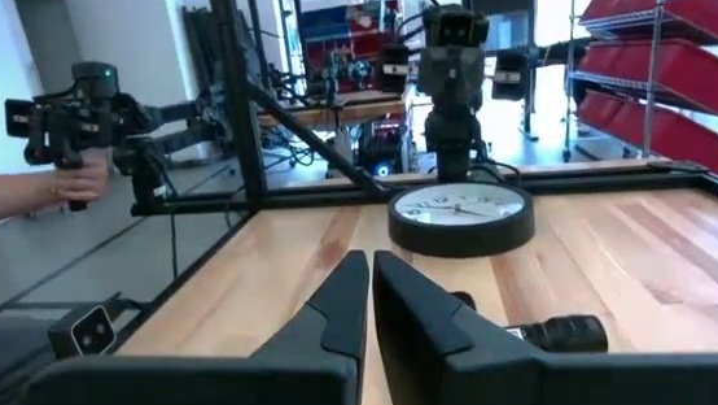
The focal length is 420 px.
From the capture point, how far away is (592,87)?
265.3 cm

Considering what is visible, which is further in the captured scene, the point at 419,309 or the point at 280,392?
the point at 419,309

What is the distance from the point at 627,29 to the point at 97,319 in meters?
2.572

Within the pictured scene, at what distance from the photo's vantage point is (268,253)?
60.4 centimetres

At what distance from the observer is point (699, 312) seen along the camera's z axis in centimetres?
38.9

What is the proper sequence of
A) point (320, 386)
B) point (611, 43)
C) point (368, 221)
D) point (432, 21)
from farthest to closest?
1. point (611, 43)
2. point (368, 221)
3. point (432, 21)
4. point (320, 386)

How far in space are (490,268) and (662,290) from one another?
6.48 inches

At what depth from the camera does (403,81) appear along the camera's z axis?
564 millimetres

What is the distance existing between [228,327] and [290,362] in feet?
1.468

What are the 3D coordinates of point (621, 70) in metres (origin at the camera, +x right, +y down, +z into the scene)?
(1.258, -0.632, 2.067)

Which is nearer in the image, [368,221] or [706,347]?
[706,347]

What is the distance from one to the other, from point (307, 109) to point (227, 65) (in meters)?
0.891

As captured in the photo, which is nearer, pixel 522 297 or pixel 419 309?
pixel 419 309

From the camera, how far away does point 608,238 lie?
545 millimetres

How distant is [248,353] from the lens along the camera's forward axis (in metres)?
0.397

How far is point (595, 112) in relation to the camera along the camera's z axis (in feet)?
7.662

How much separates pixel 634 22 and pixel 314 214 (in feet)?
6.753

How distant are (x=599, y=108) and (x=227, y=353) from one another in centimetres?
246.7

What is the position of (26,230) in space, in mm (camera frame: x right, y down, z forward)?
(-2689, 225, 3237)

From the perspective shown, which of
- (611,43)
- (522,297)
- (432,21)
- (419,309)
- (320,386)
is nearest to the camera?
(320,386)

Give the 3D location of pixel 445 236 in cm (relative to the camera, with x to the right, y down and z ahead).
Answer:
(10.6, 4.2, 52.7)

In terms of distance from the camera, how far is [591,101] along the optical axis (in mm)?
2423

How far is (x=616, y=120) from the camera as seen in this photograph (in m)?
2.138
